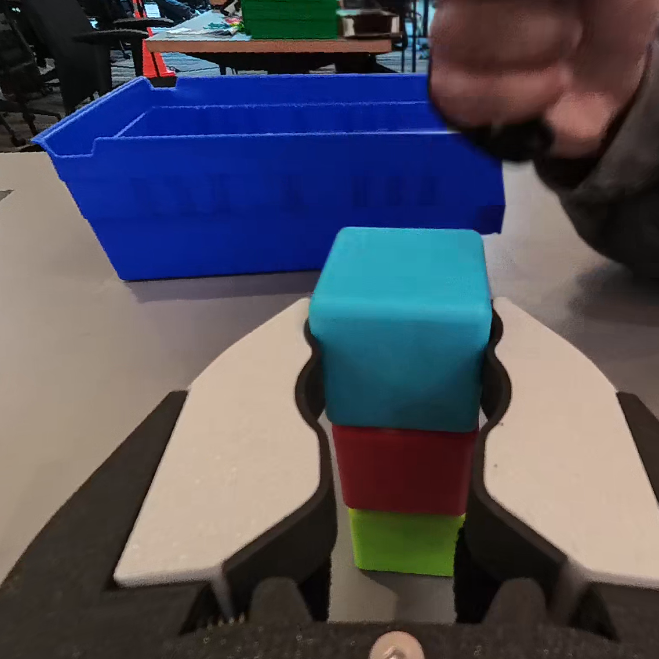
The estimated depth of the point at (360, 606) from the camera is 17.0 centimeters.
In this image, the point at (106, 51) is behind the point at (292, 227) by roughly 150.5 centimeters.
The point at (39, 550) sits 7.1 centimeters from the camera.
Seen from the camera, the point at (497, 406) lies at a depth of 9.0 centimeters.
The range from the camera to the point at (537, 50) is 15.9 centimeters.
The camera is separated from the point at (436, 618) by 16.1 centimeters.
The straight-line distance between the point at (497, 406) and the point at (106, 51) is 216.8 centimeters.
